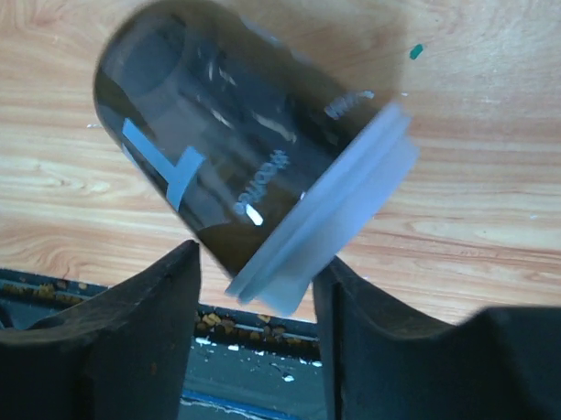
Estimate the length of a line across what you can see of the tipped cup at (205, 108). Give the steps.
Physical size ≈ 10.2 cm
Edges: (114, 33), (356, 234)
Apparent size = √((356 − 114)² + (234 − 33)²) = 315 px
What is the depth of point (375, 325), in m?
0.069
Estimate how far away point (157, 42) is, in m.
0.122
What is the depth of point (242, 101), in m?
0.110
